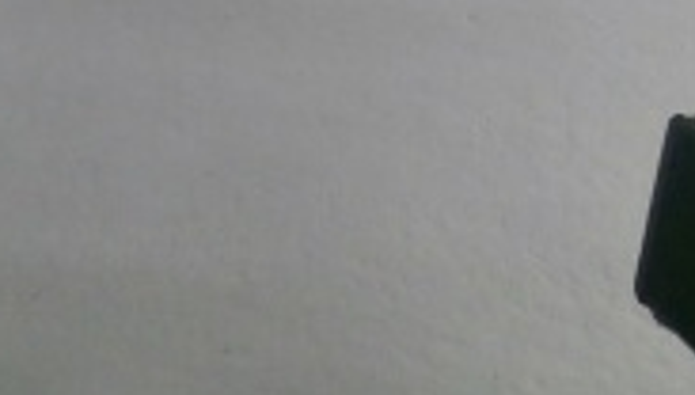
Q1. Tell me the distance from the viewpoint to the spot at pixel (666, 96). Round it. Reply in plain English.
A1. The camera sees the spot at pixel (666, 96) at a depth of 0.17m.

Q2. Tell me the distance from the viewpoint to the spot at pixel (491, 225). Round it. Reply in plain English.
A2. The camera sees the spot at pixel (491, 225) at a depth of 0.15m.

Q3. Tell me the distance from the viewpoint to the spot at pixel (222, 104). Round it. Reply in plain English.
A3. The camera sees the spot at pixel (222, 104) at a depth of 0.15m.

